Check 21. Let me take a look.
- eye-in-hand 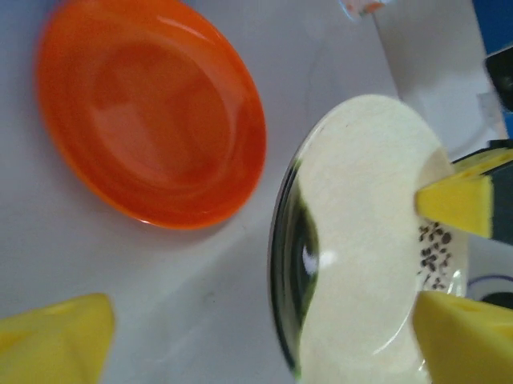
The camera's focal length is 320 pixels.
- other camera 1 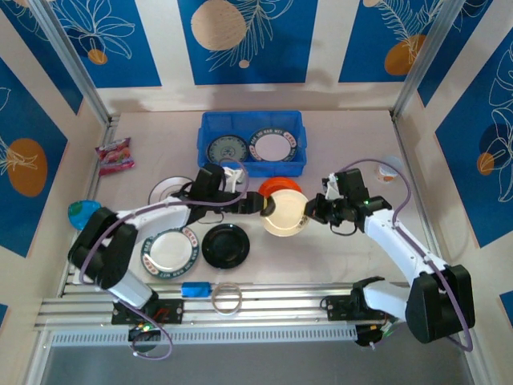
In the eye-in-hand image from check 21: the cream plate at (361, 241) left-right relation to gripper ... right
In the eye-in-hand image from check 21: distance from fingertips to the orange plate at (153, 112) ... 15 cm
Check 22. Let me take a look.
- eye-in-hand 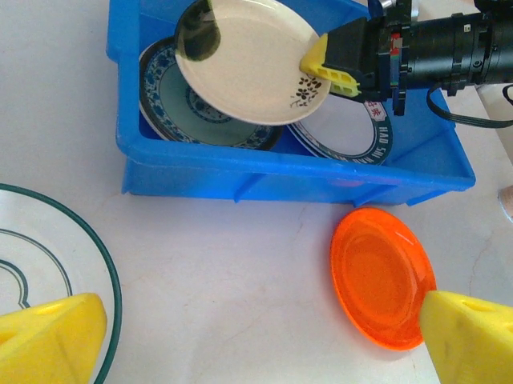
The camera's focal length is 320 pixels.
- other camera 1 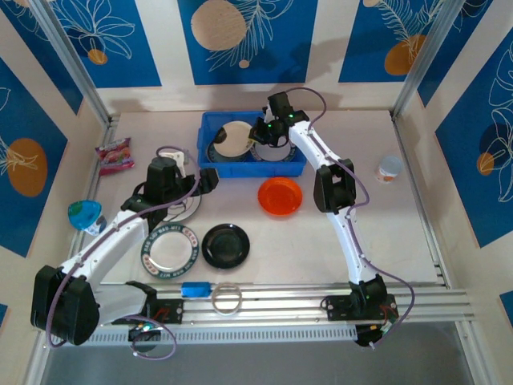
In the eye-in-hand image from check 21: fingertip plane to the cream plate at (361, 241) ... 7 cm
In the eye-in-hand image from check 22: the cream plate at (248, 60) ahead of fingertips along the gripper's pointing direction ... 26 cm
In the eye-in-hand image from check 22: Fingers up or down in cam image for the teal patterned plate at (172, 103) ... up
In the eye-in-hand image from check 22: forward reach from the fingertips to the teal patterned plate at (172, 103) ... 23 cm
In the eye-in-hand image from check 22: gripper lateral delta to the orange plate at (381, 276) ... right 13 cm
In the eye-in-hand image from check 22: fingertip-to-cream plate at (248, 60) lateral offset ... left 1 cm
